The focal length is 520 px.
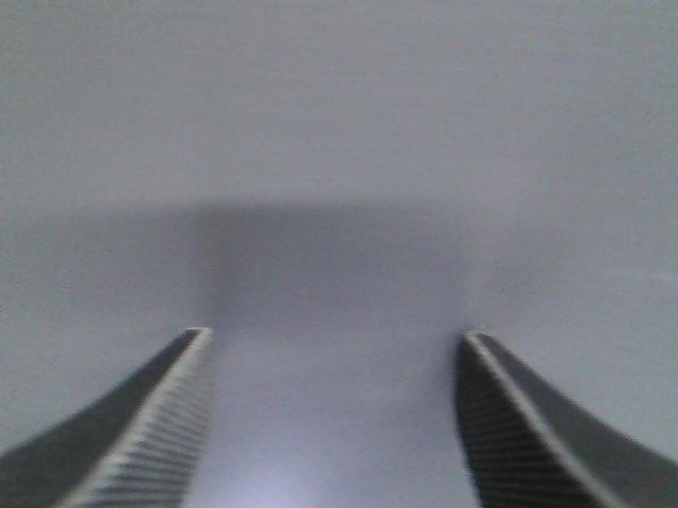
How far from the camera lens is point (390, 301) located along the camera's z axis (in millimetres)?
118

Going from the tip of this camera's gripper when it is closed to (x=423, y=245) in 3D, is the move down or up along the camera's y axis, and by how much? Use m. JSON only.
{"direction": "up", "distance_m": 0.028}

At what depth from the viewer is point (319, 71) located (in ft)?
0.345

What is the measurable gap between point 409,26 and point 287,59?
0.082 feet

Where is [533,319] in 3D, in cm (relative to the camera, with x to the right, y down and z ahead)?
(4.5, 1.9, 12.0)

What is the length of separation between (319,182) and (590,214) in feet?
0.196

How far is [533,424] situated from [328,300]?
51mm

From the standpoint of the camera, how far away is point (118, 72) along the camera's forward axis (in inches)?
4.17

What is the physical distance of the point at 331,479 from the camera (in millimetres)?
132

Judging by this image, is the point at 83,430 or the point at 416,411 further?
the point at 416,411

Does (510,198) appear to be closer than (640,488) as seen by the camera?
No

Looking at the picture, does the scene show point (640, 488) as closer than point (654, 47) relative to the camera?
Yes

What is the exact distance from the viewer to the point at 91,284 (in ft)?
0.382

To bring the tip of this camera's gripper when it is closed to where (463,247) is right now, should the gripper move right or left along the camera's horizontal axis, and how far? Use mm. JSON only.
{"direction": "right", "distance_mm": 28}

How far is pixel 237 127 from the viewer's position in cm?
10.8

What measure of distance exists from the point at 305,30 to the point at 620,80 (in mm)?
66

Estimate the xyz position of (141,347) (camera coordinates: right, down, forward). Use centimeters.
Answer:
(-4.5, 2.5, 12.0)

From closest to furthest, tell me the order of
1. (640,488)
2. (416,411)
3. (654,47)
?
(640,488) < (654,47) < (416,411)

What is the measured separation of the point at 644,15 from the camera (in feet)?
0.345

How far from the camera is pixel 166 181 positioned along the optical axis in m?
0.111

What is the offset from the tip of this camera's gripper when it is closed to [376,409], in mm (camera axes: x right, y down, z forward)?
(9, 11, 6)

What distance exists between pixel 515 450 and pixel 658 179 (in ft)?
0.226

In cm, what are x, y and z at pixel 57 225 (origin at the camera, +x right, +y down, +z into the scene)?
(-6.0, -0.2, 11.4)

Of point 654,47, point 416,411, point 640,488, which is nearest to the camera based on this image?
point 640,488

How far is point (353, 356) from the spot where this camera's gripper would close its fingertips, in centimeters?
0.4

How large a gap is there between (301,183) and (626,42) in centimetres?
7.2

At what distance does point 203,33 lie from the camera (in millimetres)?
103
